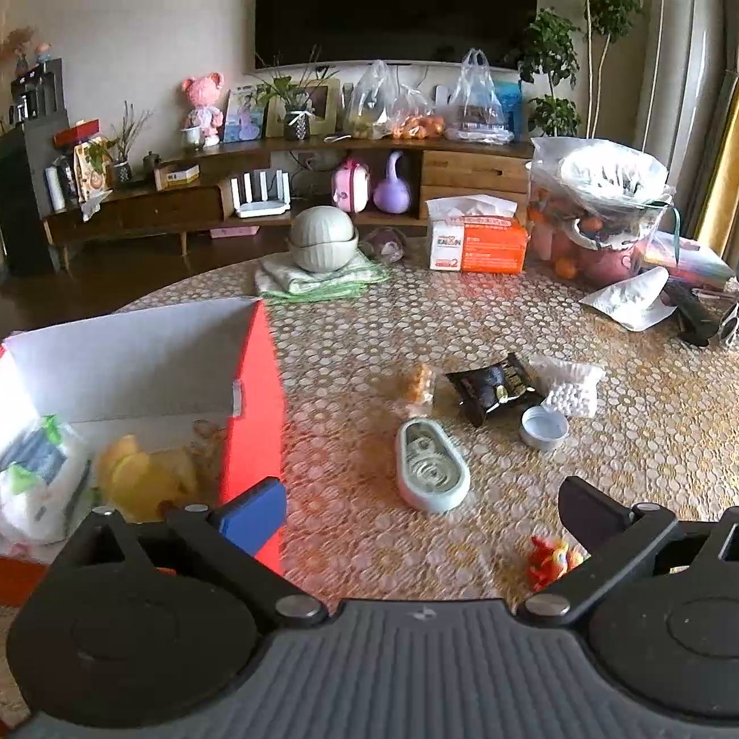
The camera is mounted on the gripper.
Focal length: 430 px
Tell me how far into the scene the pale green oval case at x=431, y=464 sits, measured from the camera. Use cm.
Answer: ~31.0 cm
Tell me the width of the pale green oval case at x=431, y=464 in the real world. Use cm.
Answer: ~5.2 cm
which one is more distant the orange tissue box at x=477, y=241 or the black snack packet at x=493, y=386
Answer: the orange tissue box
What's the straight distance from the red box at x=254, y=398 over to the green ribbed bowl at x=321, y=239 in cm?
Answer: ~31.2 cm
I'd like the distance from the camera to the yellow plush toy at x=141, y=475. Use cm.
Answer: ~21.1 cm
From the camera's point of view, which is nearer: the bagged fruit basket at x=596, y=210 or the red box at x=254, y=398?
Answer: the red box
